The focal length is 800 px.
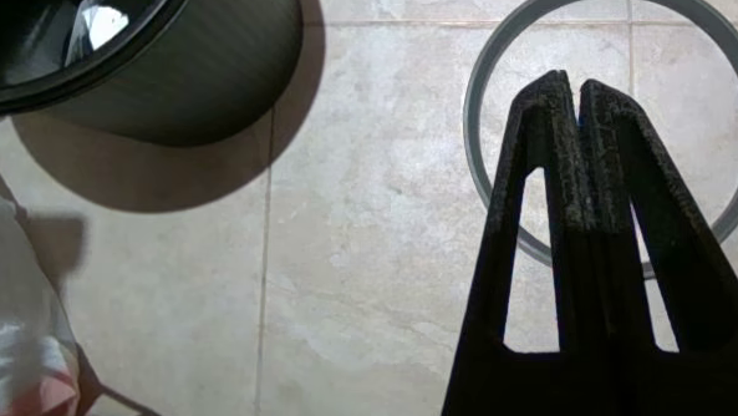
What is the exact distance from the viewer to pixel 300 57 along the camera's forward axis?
2.283 ft

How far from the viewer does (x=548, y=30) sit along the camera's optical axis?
65.7cm

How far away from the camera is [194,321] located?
0.70 metres

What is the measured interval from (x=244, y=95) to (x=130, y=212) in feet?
0.53

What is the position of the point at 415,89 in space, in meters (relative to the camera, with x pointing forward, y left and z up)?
(0.675, -0.039, 0.100)

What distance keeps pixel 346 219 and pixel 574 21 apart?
0.25 m

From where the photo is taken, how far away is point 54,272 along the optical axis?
724mm

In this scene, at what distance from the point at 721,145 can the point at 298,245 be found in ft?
1.18

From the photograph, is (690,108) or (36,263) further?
(36,263)

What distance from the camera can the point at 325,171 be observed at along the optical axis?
685mm

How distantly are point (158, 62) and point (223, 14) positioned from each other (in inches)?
2.27

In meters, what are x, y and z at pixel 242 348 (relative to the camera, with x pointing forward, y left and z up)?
(0.688, 0.100, -0.112)

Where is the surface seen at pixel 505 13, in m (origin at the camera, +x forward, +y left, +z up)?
(0.664, -0.116, 0.166)

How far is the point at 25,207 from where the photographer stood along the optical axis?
28.81 inches

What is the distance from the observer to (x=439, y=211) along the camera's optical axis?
2.177ft

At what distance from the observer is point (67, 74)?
442 millimetres

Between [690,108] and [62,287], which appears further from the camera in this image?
[62,287]

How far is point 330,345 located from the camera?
67.4 centimetres

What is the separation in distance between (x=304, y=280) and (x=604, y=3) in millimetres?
342

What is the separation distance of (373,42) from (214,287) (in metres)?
0.24
